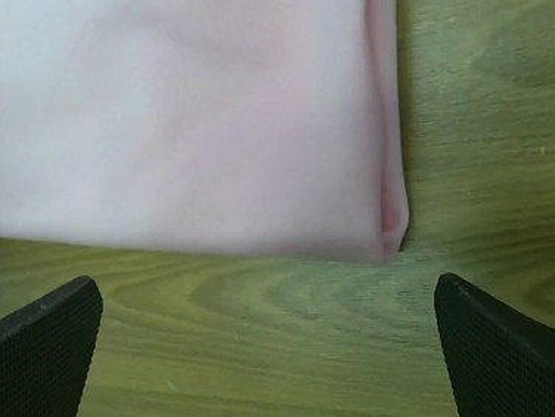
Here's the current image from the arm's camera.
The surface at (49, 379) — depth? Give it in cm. 11.8 cm.
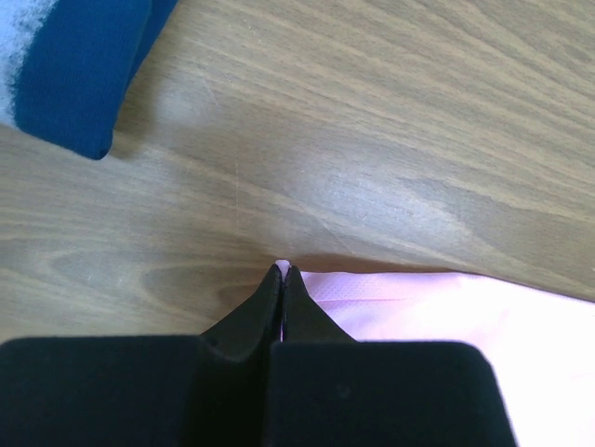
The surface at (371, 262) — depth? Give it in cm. 18.2 cm.
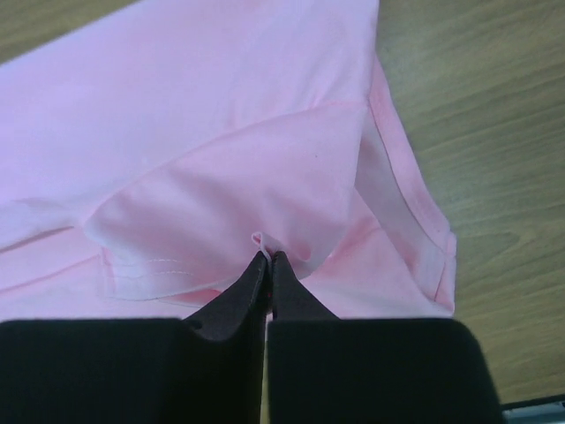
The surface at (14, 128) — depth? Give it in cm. 23.2 cm.
